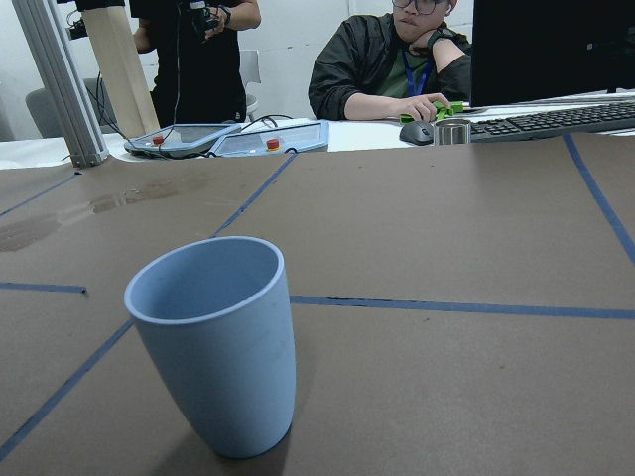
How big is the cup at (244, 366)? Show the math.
Physical size ≈ 11.8 cm
Opposite edges: (187, 245), (279, 440)
Size in the image = √((279 − 187)² + (440 − 245)²) = 216 px
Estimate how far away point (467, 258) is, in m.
0.406
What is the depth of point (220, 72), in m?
1.808
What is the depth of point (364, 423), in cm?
26.4
